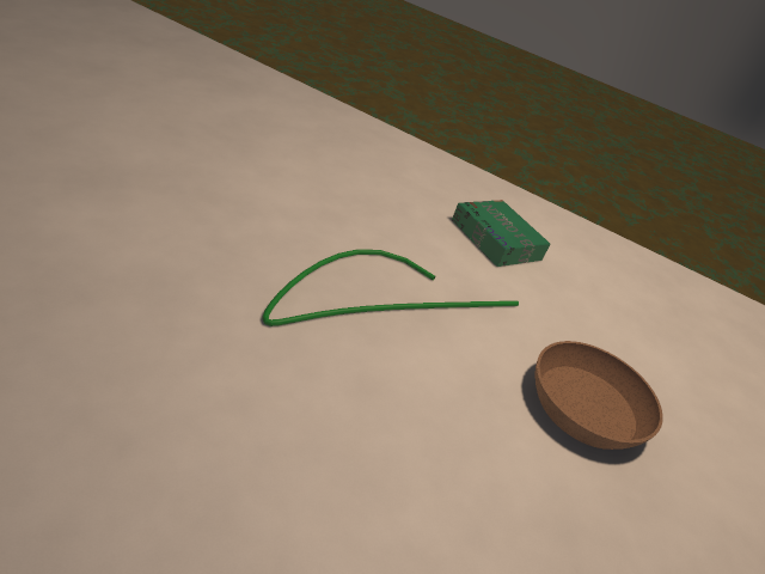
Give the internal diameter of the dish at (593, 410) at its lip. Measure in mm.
~87 mm.
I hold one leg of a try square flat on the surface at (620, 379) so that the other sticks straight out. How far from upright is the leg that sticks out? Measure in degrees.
~63°.
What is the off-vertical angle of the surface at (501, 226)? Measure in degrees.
~90°.
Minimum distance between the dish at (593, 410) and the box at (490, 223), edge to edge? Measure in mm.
~114 mm.
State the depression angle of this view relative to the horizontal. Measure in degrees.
~37°.
